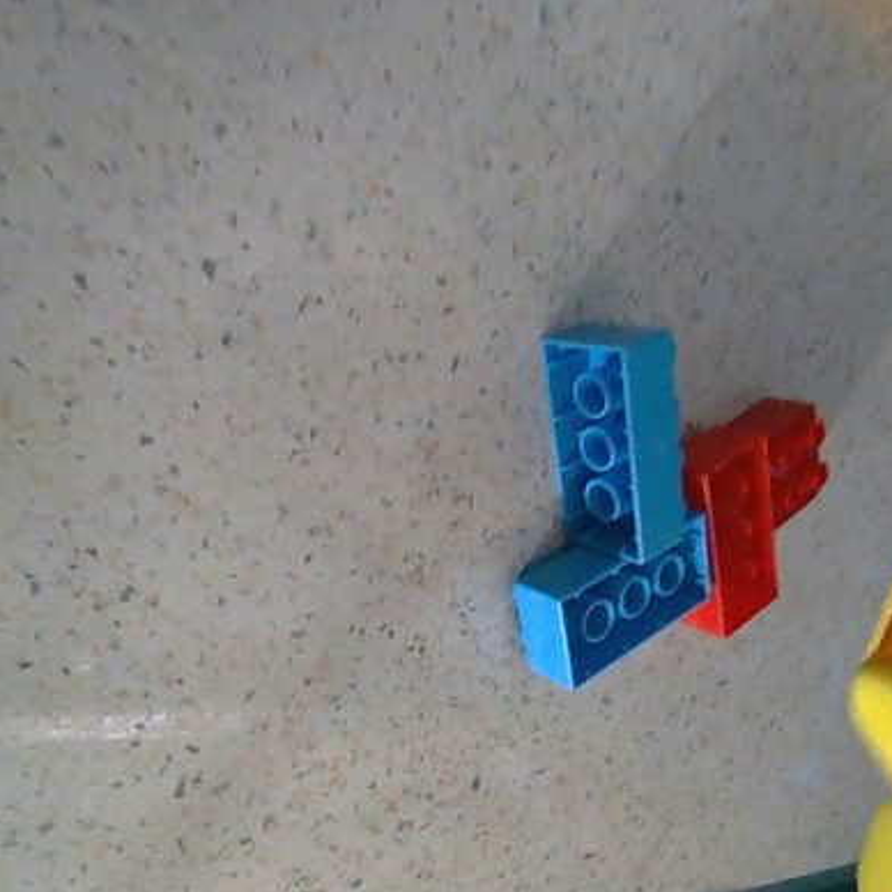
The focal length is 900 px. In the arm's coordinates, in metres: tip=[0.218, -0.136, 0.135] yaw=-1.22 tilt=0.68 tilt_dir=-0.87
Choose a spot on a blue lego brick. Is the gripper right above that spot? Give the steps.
Blue lego brick: pixel (589, 603)
Going straight down, the gripper lands at: (63, 551)
Offset right in the picture ≈ 0.139 m
Offset up in the picture ≈ -0.036 m
Picture right, in the arm's axes = (cos(yaw), sin(yaw)) = (cos(-1.22), sin(-1.22)) = (0.344, -0.939)
Picture up, in the arm's axes = (-sin(yaw), cos(yaw)) = (0.939, 0.344)
Move = offset right · picture right + offset up · picture up = 0.139 · (0.344, -0.939) + (-0.036) · (0.939, 0.344) = (0.014, -0.143) m
Goal = tip + move = (0.218, -0.136) + (0.014, -0.143) = (0.232, -0.279) m
Distance to move = √(0.014² + (-0.143)²) = 0.144 m
Lined up (within 0.02 m)? 0.144 ≥ 0.02, so no
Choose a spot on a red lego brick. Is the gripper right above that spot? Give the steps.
Red lego brick: pixel (727, 458)
Going straight down, the gripper lands at: (63, 551)
Offset right in the picture ≈ 0.198 m
Offset up in the picture ≈ 0.000 m
Picture right, in the arm's axes = (cos(yaw), sin(yaw)) = (cos(-1.22), sin(-1.22)) = (0.344, -0.939)
Picture up, in the arm's axes = (-sin(yaw), cos(yaw)) = (0.939, 0.344)
Move = offset right · picture right + offset up · picture up = 0.198 · (0.344, -0.939) + 0.000 · (0.939, 0.344) = (0.068, -0.186) m
Goal = tip + move = (0.218, -0.136) + (0.068, -0.186) = (0.286, -0.322) m
Distance to move = √(0.068² + (-0.186)²) = 0.198 m
Lined up (within 0.02 m)? 0.198 ≥ 0.02, so no
